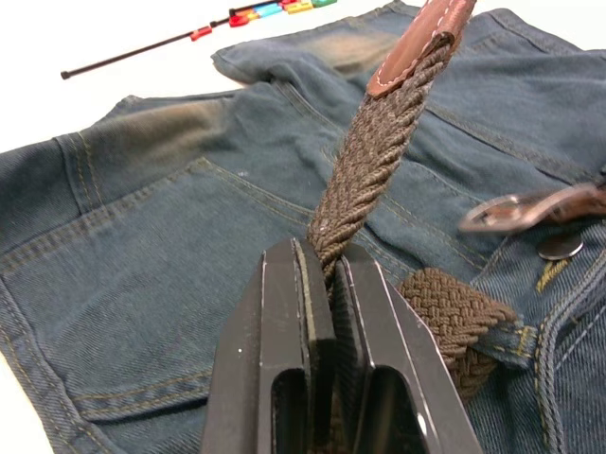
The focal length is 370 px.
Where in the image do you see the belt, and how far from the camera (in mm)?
(379, 142), 91 mm

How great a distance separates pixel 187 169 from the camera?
0.860ft

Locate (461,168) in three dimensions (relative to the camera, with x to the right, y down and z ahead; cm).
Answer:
(9.0, -3.2, 20.8)

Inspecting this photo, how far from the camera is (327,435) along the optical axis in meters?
0.067

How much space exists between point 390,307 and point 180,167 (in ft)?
0.747

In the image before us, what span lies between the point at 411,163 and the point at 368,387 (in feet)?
0.594

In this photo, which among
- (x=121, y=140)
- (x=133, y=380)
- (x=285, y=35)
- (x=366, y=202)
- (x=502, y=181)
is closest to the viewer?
(x=366, y=202)

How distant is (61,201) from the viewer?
0.776 ft

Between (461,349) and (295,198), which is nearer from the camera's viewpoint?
(461,349)

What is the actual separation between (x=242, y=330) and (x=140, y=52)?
60.7cm

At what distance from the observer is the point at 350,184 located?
9.1 cm

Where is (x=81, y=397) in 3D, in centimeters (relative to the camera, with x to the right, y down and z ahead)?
(-8.5, 6.7, 14.5)

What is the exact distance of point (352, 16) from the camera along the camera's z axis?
0.502 m

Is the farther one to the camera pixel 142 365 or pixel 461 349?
pixel 142 365

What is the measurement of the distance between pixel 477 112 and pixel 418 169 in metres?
0.086

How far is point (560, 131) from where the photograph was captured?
225 millimetres

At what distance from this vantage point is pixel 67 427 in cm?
13.9

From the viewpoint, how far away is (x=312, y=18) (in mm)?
552
